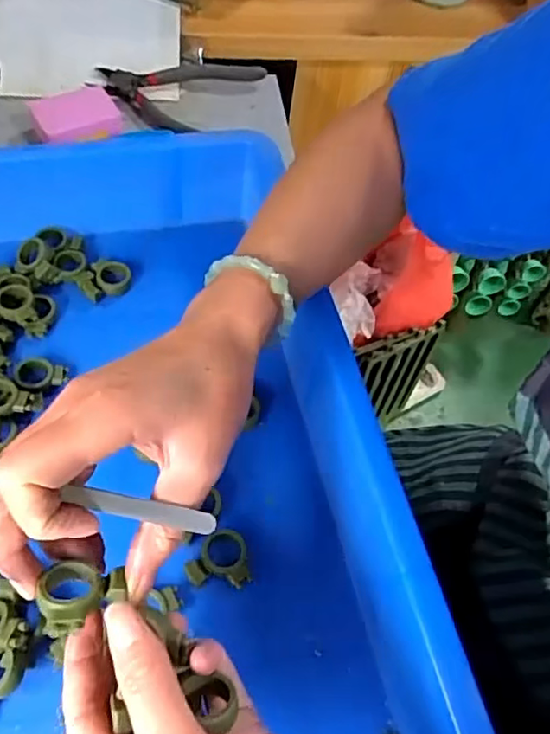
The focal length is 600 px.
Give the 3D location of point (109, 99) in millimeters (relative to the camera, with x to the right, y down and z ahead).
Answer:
(-166, -266, 595)

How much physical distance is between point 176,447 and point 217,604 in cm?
12.5

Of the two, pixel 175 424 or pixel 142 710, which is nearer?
pixel 142 710

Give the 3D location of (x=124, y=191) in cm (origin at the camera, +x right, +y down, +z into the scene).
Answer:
(-11.9, -13.8, 47.1)

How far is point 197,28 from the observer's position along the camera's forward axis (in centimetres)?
69.0

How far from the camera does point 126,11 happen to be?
716 millimetres

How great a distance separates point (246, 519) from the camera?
0.363 meters

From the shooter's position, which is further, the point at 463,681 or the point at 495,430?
the point at 495,430

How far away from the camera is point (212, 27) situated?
69.8cm

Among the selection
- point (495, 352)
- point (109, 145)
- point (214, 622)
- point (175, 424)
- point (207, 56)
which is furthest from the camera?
point (495, 352)

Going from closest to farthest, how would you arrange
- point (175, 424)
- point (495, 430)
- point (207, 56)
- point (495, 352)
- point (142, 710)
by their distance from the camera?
1. point (142, 710)
2. point (175, 424)
3. point (495, 430)
4. point (207, 56)
5. point (495, 352)

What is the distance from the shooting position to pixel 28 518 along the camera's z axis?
0.222 m

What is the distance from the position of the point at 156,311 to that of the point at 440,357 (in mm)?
1096

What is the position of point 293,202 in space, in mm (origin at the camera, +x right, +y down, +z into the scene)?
(10, -93, 342)

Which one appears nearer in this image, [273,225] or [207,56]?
[273,225]

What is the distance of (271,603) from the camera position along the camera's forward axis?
1.102 ft

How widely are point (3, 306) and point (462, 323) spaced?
121.5cm

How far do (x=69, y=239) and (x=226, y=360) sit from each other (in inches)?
10.39

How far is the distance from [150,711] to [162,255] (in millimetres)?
355

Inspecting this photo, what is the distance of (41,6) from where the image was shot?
0.689m

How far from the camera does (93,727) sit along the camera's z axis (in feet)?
0.780

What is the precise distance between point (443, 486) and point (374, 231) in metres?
0.200

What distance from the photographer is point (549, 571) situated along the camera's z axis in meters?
0.354
